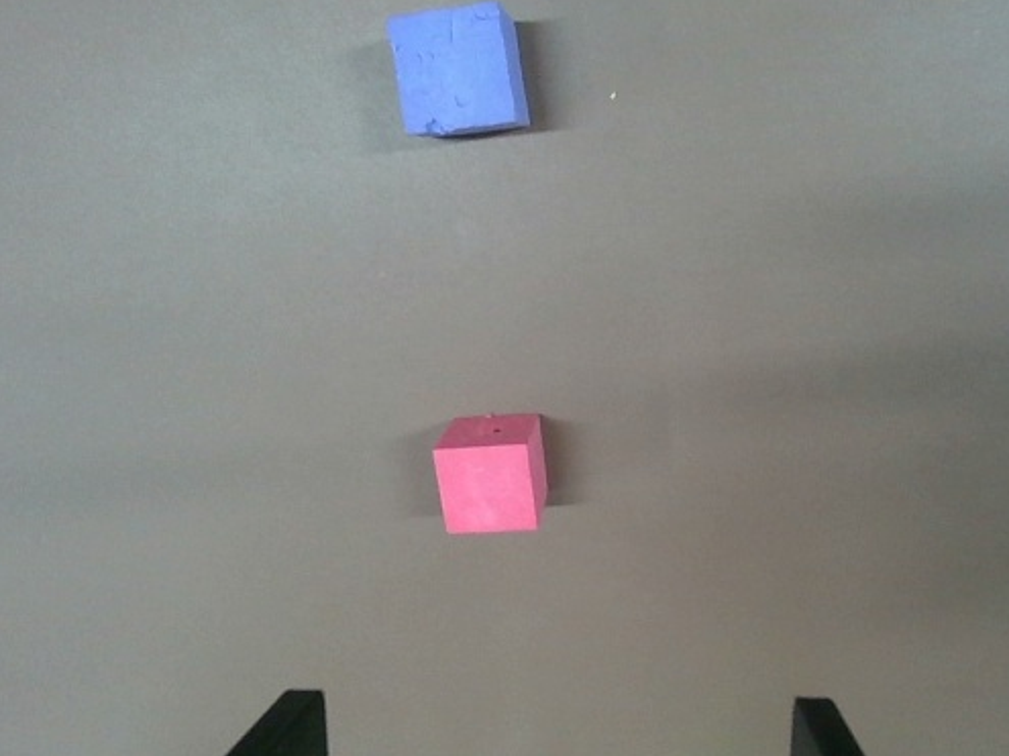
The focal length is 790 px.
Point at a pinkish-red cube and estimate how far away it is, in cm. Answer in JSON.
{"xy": [488, 455], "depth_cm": 49.3}
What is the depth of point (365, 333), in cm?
52.7
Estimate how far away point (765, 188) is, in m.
0.49
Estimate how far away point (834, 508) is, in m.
0.56
